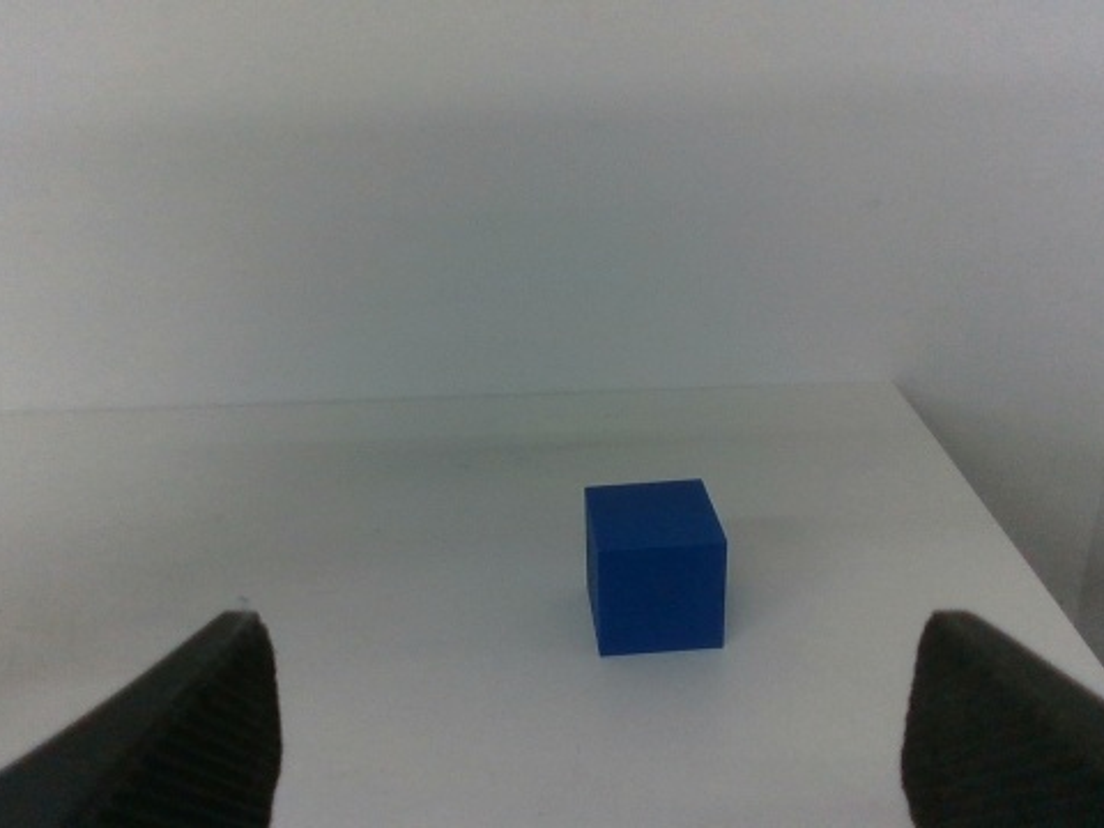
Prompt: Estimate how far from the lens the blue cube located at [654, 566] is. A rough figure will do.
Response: Approximately 39 cm.

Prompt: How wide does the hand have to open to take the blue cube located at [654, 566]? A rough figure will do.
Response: Approximately 5 cm.

